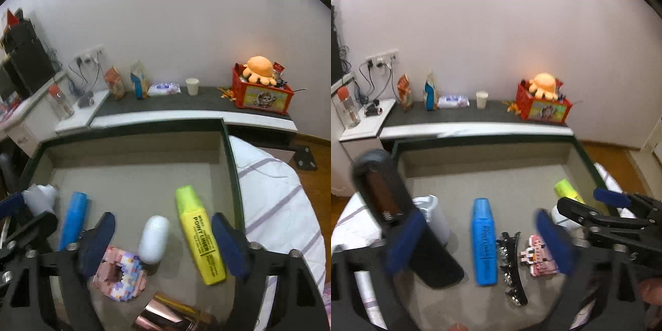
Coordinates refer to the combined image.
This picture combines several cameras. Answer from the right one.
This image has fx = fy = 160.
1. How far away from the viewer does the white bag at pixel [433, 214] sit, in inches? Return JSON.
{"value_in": 5.1}
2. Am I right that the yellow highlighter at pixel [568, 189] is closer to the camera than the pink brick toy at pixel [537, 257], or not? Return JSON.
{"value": false}
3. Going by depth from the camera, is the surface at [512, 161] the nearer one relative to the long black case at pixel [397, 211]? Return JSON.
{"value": false}
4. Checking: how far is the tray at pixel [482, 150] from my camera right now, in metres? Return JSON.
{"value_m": 0.219}
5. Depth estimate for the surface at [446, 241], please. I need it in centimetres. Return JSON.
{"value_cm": 15.5}
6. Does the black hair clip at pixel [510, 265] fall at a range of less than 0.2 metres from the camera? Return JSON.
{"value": true}
